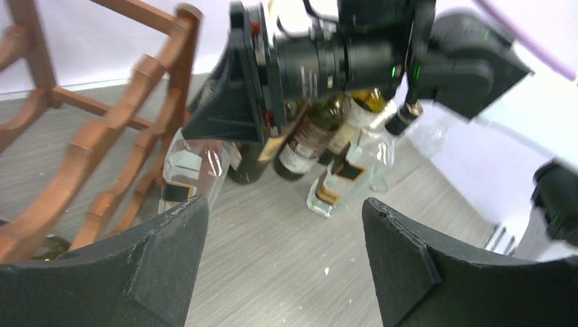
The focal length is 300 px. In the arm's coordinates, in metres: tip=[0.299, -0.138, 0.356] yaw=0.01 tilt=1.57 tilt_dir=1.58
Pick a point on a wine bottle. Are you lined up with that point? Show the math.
Wine bottle: pixel (368, 103)
Where the gripper would land if lowered straight down: below the image
Offset right in the image ≈ 0.209 m
Offset up in the image ≈ 0.345 m
Image right, in the arm's axes = (cos(yaw), sin(yaw)) = (cos(0.01), sin(0.01)) = (1.000, 0.010)
Image up, in the arm's axes = (-sin(yaw), cos(yaw)) = (-0.010, 1.000)
Move = offset right × image right + offset up × image up = 0.209 × (1.000, 0.010) + 0.345 × (-0.010, 1.000) = (0.206, 0.347) m
New position = tip + move = (0.299, -0.138) + (0.206, 0.347) = (0.505, 0.209) m
Length of the move = √(0.206² + 0.347²) = 0.404 m
Lined up (within 0.02 m)? 0.404 ≥ 0.02, so no
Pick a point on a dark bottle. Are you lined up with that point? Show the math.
Dark bottle: pixel (322, 122)
Where the gripper would land if lowered straight down: below the image
Offset right in the image ≈ 0.122 m
Offset up in the image ≈ 0.281 m
Image right, in the arm's axes = (cos(yaw), sin(yaw)) = (cos(0.01), sin(0.01)) = (1.000, 0.010)
Image up, in the arm's axes = (-sin(yaw), cos(yaw)) = (-0.010, 1.000)
Move = offset right × image right + offset up × image up = 0.122 × (1.000, 0.010) + 0.281 × (-0.010, 1.000) = (0.119, 0.282) m
New position = tip + move = (0.299, -0.138) + (0.119, 0.282) = (0.418, 0.144) m
Length of the move = √(0.119² + 0.282²) = 0.306 m
Lined up (within 0.02 m)? 0.306 ≥ 0.02, so no
